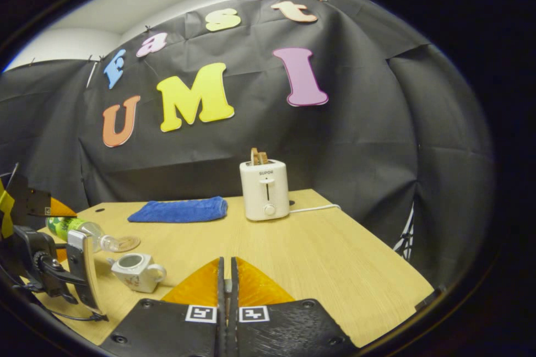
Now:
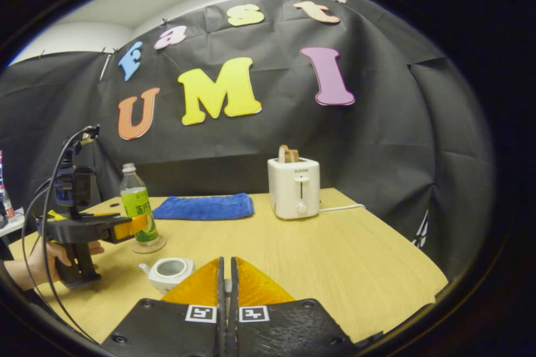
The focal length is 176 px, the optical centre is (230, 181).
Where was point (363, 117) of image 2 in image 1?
[339, 116]
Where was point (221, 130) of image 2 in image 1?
[196, 135]
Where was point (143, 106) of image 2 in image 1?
[125, 113]
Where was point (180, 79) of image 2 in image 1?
[158, 86]
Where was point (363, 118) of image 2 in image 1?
[338, 117]
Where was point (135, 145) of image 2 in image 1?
[118, 152]
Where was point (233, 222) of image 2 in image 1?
[204, 224]
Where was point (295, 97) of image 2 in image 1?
[267, 100]
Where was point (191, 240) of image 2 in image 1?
[163, 241]
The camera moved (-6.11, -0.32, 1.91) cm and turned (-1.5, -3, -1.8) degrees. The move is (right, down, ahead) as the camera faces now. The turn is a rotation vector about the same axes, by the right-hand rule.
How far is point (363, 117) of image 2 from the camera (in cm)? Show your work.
Same point in image 1: (339, 116)
Lens distortion: too large to triangulate
Depth ≈ 47.3 cm
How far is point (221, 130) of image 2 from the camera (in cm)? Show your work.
Same point in image 1: (196, 135)
Lens distortion: too large to triangulate
Depth ≈ 69.4 cm
